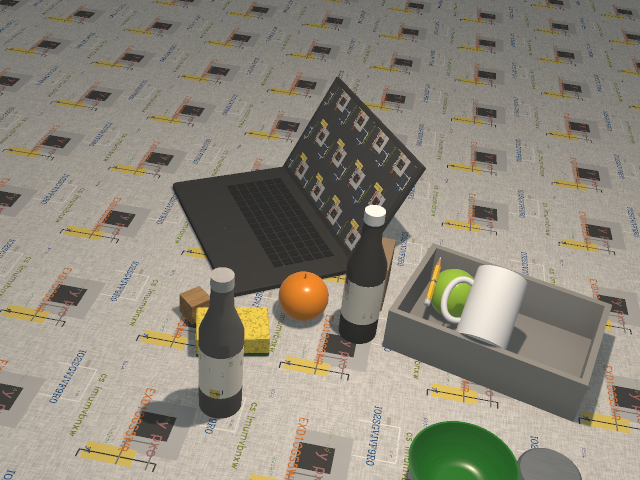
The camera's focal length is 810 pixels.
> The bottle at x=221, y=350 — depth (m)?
1.033
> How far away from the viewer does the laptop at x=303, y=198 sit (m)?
1.548
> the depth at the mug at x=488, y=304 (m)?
1.175
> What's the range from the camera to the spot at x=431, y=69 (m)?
2.113
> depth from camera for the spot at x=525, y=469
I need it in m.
1.041
